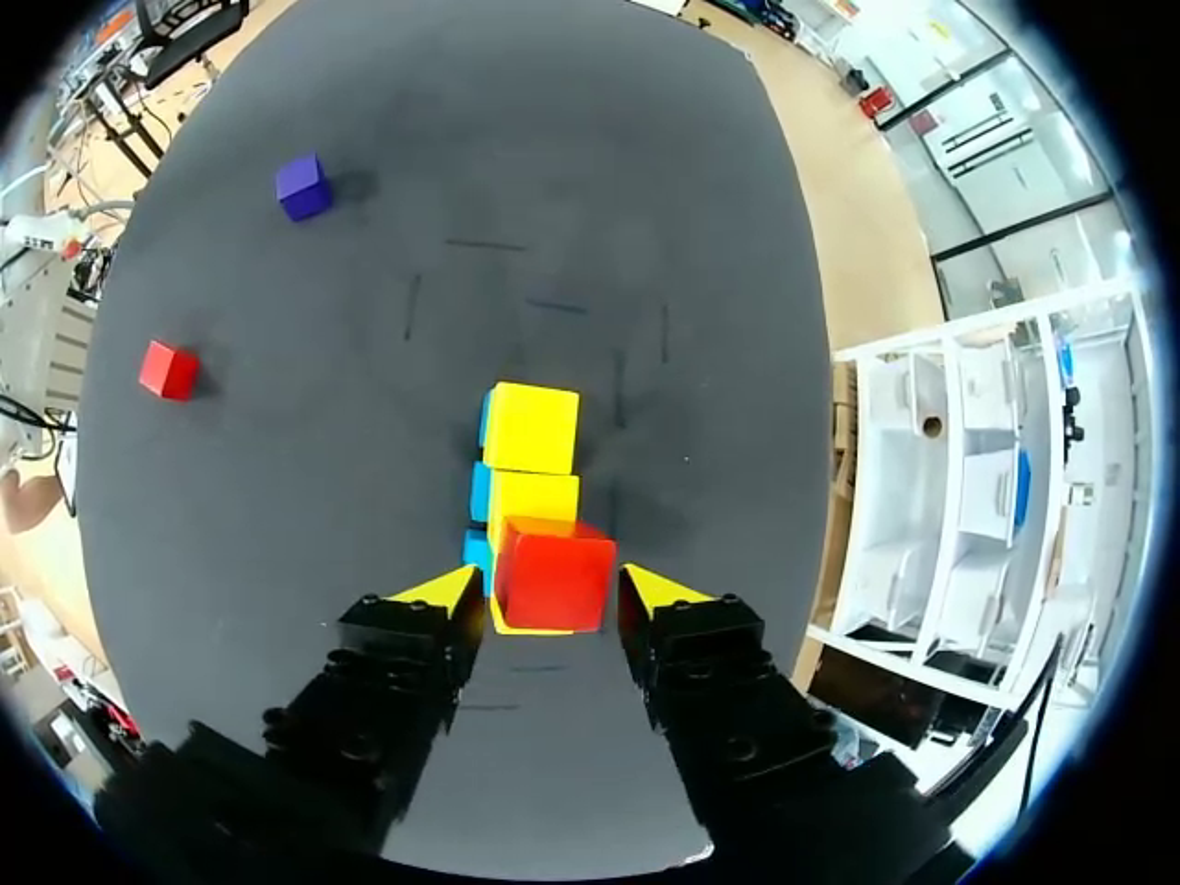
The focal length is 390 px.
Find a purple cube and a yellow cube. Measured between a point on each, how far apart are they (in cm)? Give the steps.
Purple cube: at (301, 185), depth ≈ 16.5 cm
Yellow cube: at (530, 437), depth ≈ 13.6 cm
Gap in the image plane ≈ 21.7 cm
Depth gap = 16.5 − 13.6 = 2.9 cm
Distance = √(gap in the image plane² + depth gap²) = √(21.7² + 2.9²) = 21.9 cm
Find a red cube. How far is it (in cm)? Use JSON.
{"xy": [555, 566], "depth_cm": 10.5}
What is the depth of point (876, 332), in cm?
133.9
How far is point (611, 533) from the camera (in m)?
0.23
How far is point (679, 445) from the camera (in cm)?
24.8
